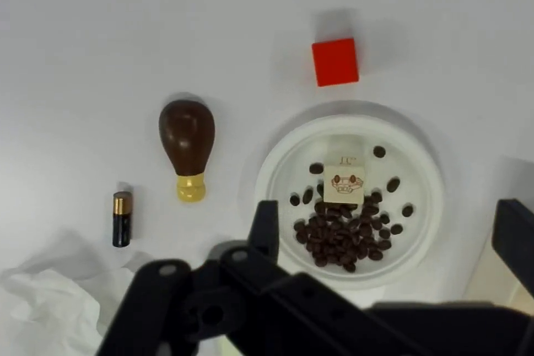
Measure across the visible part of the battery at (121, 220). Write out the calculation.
True size ~ 5.3 cm
Opposite edges: (121, 247), (122, 186)
Apparent size = sqrt((122 - 121)**2 + (247 - 186)**2) = 61 px
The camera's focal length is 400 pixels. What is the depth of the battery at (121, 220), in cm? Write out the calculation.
Distance = focal length * true size / apparent size = 400 * 5.3 / 61 = 34.8 cm
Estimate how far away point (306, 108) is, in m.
0.314
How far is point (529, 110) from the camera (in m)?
0.298
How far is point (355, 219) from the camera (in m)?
0.331
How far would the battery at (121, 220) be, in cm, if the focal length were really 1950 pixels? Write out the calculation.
Distance = focal length * true size / apparent size = 1950 * 5.3 / 61 = 169.4 cm
